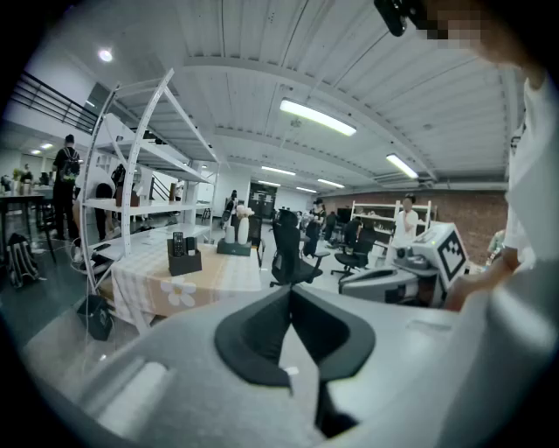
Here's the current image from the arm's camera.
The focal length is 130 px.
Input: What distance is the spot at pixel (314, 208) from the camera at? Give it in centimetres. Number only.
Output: 344.9
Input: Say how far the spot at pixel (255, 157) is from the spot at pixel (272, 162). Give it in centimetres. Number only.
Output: 67.0
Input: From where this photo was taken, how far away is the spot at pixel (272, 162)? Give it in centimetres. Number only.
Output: 470.1
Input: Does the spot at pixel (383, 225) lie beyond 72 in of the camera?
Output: yes
